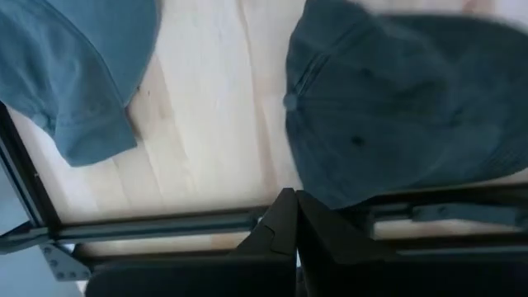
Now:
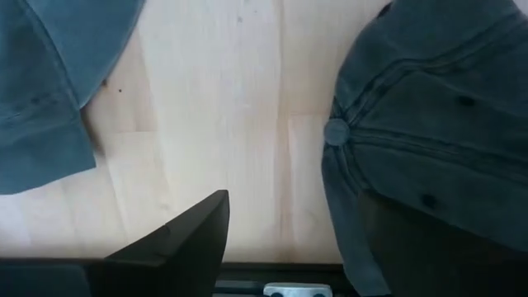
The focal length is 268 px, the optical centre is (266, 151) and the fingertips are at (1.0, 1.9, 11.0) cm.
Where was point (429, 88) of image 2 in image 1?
[344, 66]
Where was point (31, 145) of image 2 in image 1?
[97, 133]
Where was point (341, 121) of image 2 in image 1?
[292, 94]
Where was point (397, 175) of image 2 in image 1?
[334, 126]
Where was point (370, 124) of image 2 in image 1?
[312, 94]
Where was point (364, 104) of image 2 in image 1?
[305, 81]
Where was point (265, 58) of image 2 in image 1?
[239, 59]
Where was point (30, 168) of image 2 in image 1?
[97, 148]
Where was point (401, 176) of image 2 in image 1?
[336, 126]
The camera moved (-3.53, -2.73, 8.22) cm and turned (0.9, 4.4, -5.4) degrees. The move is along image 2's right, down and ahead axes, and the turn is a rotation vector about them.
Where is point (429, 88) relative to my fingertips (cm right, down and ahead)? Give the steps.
Same point in image 1: (344, 66)
Lens distortion: small
With the camera's turn undone = (344, 66) rotated by (-0.9, -4.4, 5.4) degrees = (329, 79)
Parallax in x = 329 - 429 = -100 px
Pixels from centre = 329 - 266 = 63 px
Depth = (focal length * move right - pixels from centre * move ahead) / parallax = (268 * (-3.53) - 63 * 8.22) / (-100) = (-946.04 - 517.86) / (-100) = -1463.9 / (-100) = 14.6 cm
Right of the camera = (x - centre x) * depth / focal length = (429 - 266) * 14.6 / 268 = 8.9 cm
Down from the camera = (y - centre y) * depth / focal length = (88 - 151) * 14.6 / 268 = -3.4 cm
Offset = (right, down, depth) - fingertips = (8.9, -3.4, 14.6) - (1.0, 1.9, 11.0) = (7.9, -5.3, 3.6) cm
If I closed now, would that point be between the fingertips? no
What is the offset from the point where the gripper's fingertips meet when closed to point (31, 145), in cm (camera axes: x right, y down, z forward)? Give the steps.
Same point in image 1: (97, 133)
Lens distortion: small
With the camera's turn undone = (97, 133) rotated by (-0.9, -4.4, 5.4) degrees = (69, 119)
Parallax in x = 69 - 31 = 38 px
Pixels from centre = 69 - 266 = -197 px
Depth = (focal length * move right - pixels from centre * move ahead) / parallax = (268 * (-3.53) - (-197) * 8.22) / 38 = (-946.04 - (-1619.34)) / 38 = 673.3 / 38 = 17.7 cm
Right of the camera ~ -15.7 cm
Down from the camera ~ -0.4 cm
Offset = (right, down, depth) - fingertips = (-15.7, -0.4, 17.7) - (1.0, 1.9, 11.0) = (-16.7, -2.3, 6.7) cm
If I closed now, would that point be between the fingertips? no
